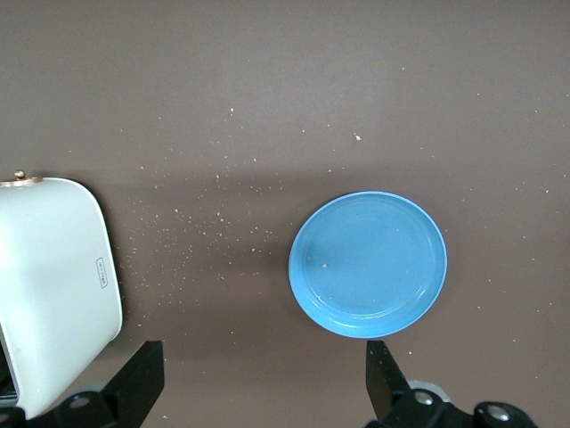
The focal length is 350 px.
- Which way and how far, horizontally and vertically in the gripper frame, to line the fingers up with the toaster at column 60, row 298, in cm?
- 21.9 cm left; 3.4 cm down
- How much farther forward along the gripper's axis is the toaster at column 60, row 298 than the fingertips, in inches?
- 6.9 in
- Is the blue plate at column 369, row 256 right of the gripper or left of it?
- right
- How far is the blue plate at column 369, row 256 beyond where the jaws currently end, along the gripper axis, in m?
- 0.286 m
